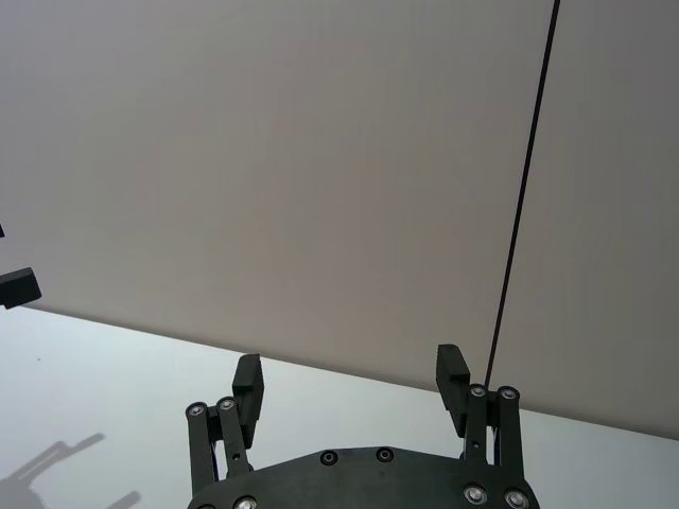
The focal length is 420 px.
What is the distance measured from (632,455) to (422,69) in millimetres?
431

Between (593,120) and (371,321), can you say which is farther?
(371,321)

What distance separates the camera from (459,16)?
0.38 m

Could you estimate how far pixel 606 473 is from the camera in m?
0.38

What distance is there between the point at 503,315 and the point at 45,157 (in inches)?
23.97

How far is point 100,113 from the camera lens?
0.51 m

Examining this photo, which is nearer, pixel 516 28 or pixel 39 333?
pixel 516 28

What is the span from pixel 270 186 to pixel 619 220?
35.8 centimetres

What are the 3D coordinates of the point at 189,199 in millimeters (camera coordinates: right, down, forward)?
(-186, -67, 509)

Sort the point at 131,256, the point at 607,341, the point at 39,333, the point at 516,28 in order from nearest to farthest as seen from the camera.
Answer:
the point at 516,28
the point at 607,341
the point at 39,333
the point at 131,256

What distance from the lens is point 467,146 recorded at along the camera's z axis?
41.1 cm

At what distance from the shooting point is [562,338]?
1.424 feet

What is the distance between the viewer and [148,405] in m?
0.41

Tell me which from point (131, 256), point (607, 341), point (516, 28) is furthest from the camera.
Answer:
point (131, 256)

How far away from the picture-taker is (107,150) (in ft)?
1.71

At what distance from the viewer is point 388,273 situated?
1.527 ft

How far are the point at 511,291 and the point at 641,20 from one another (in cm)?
26.0

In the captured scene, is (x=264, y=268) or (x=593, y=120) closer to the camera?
(x=593, y=120)

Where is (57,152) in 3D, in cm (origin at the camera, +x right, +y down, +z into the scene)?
(-37.1, -13.4, 54.0)

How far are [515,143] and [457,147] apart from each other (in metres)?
0.05

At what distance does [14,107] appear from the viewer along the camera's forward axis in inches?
21.18

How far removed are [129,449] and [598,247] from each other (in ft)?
1.55

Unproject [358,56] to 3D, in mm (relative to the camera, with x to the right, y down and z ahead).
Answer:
(16, -199, 416)
